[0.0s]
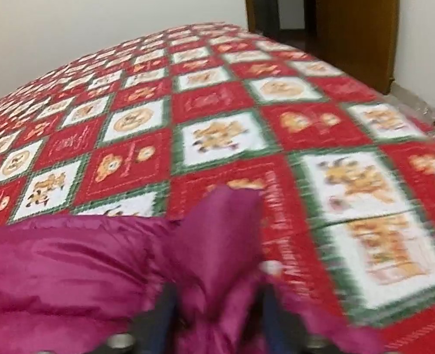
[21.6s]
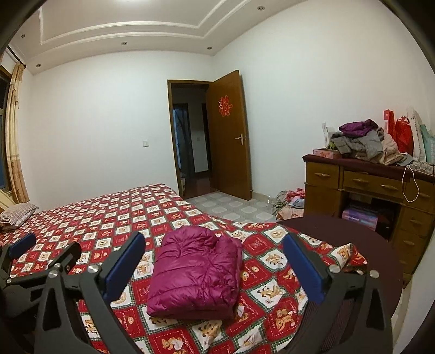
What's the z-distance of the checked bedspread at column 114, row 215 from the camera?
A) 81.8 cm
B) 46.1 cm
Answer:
A)
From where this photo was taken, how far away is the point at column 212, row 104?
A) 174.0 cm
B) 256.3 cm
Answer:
B)
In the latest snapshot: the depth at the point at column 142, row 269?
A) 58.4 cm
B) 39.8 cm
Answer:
B)
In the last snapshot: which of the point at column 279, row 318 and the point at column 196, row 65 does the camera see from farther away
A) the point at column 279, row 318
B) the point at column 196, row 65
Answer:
B)
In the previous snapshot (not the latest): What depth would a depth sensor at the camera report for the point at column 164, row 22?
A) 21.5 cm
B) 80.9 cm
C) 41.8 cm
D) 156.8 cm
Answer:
D)
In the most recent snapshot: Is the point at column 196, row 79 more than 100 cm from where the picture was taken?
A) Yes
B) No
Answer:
A)
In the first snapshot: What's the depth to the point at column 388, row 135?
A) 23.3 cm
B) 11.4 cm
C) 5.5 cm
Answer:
A)
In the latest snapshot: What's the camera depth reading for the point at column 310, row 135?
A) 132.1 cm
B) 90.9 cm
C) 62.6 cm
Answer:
A)
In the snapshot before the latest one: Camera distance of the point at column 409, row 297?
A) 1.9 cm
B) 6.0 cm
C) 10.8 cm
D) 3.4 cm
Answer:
C)
